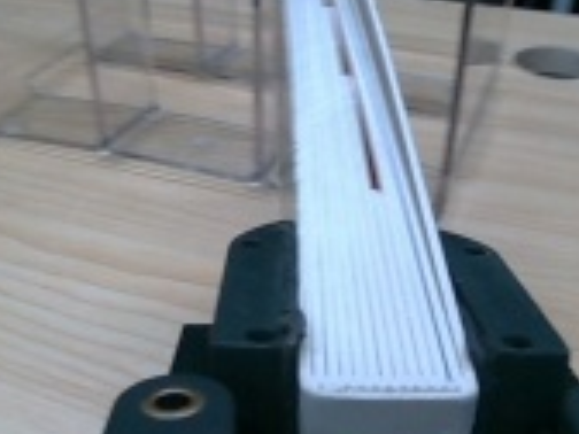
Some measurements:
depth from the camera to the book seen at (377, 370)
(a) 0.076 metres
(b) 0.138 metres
a
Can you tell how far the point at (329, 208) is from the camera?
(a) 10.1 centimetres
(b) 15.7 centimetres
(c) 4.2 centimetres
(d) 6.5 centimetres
a
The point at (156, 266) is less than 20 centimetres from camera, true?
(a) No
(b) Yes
a
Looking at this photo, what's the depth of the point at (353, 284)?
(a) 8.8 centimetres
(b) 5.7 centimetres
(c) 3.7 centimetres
a
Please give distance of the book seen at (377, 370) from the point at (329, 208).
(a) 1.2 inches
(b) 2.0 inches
a
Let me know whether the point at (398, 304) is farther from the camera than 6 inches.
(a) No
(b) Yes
a
